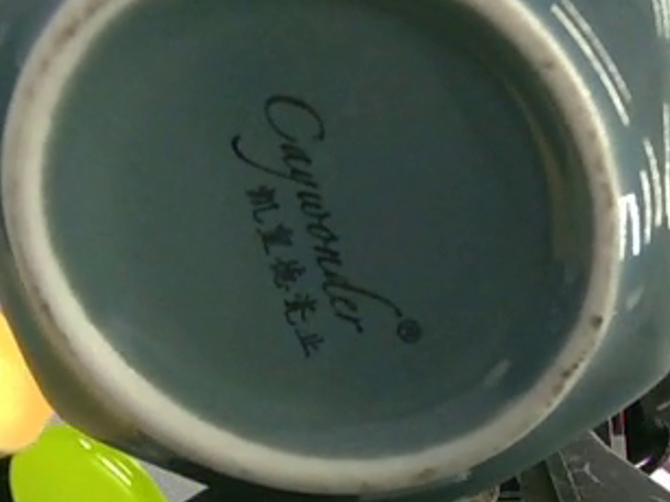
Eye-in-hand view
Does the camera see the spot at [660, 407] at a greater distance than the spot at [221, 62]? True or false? True.
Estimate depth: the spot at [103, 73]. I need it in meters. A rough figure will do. 0.08
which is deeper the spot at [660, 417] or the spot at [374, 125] spot at [660, 417]
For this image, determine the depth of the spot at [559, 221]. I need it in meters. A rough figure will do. 0.08
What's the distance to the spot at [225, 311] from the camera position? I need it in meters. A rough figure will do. 0.09
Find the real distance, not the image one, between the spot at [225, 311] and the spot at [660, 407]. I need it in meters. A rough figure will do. 0.27
